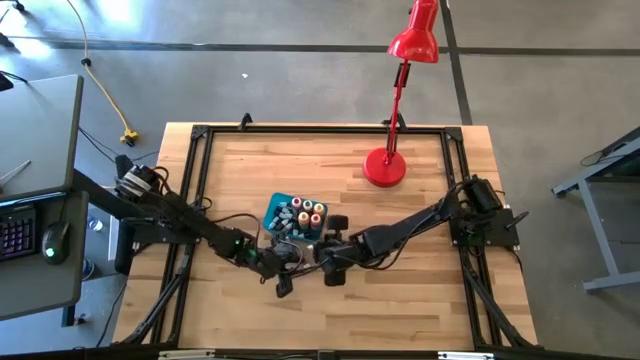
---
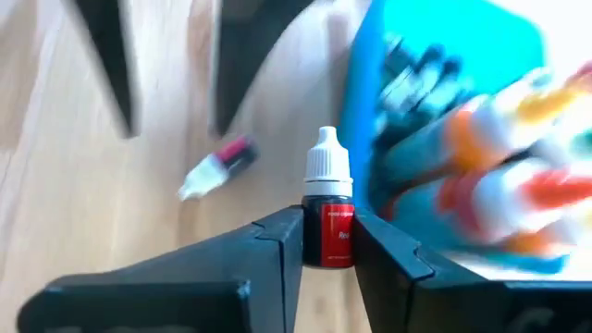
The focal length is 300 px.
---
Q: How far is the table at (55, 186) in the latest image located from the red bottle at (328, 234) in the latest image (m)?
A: 0.146m
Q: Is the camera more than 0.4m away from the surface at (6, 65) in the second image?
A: nope
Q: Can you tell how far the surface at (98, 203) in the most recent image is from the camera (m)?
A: 0.154m
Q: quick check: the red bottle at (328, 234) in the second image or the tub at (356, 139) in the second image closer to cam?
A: the red bottle
